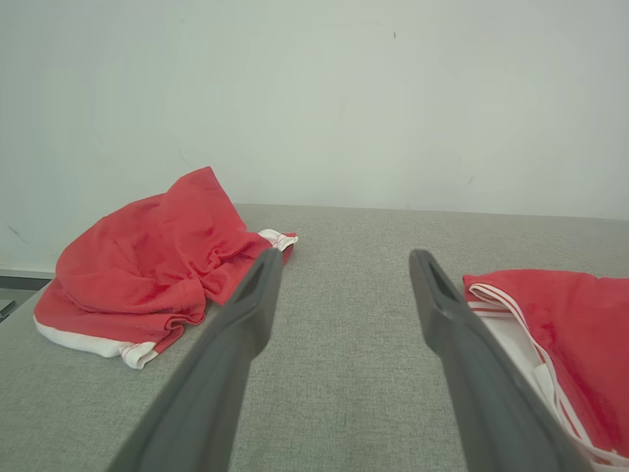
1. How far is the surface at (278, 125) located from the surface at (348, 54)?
17.6 centimetres
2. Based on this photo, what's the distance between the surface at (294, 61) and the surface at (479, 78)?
32.8 centimetres
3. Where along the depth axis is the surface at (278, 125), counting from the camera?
61.3 centimetres
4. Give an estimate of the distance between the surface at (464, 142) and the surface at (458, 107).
6.5 centimetres
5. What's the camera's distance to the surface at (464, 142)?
59.2 centimetres
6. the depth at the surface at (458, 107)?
56.7 centimetres
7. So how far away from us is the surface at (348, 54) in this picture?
54.9 centimetres
